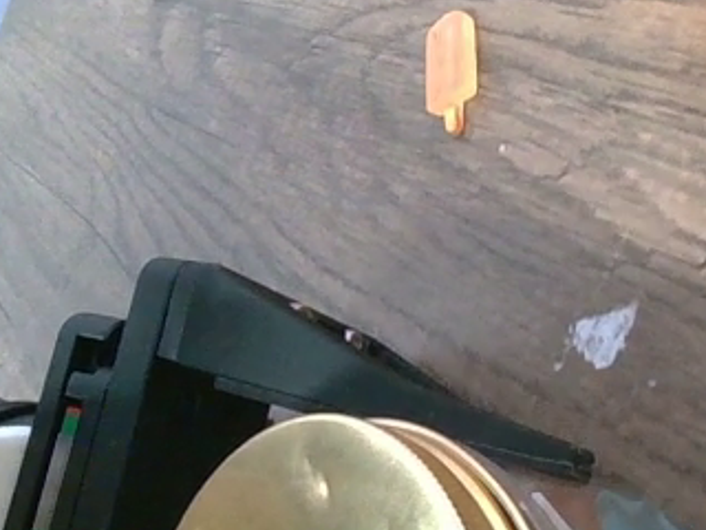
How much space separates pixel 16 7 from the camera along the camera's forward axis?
55.4 centimetres

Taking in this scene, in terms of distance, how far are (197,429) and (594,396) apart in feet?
0.26

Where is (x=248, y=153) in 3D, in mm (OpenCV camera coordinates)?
(-35, -37, 307)

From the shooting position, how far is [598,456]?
0.549 ft

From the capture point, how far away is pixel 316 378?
0.504 feet

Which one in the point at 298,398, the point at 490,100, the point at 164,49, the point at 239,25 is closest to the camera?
the point at 298,398

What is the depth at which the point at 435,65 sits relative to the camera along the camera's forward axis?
23.7 centimetres

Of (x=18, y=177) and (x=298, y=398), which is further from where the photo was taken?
(x=18, y=177)

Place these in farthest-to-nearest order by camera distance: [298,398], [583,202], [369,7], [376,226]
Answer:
1. [369,7]
2. [376,226]
3. [583,202]
4. [298,398]

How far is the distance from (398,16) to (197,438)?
0.480ft

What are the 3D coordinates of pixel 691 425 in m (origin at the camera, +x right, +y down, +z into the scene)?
(0.064, 0.030, 0.154)

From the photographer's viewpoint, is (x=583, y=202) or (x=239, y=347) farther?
(x=583, y=202)

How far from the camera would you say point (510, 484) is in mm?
115

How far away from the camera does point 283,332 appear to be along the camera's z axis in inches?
6.19

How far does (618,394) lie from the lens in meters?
0.17

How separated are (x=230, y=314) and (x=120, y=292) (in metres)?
0.20

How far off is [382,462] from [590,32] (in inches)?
5.05

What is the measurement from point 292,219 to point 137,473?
0.13 metres

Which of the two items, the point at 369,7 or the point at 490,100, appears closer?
the point at 490,100

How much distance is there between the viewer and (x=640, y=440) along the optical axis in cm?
16.1

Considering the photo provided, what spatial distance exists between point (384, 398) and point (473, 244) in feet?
0.24

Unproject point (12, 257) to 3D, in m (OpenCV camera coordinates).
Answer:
(-0.166, -0.002, 0.452)

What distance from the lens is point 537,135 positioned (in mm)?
206
